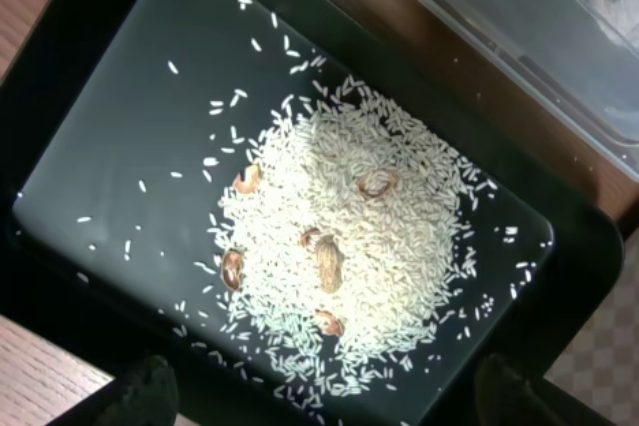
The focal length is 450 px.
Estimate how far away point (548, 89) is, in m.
0.227
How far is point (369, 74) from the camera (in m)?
0.216
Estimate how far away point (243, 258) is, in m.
0.230
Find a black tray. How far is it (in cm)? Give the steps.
Position in the image: (133, 133)
Edges: (12, 67), (489, 349)
Size in the image = √((489 − 12)² + (349 − 67)²) = 554 px
Physical size ≈ 26.4 cm
Distance from the camera = focal length × physical size ÷ size in the image = 450 × 26.4 ÷ 554 = 21.4 cm
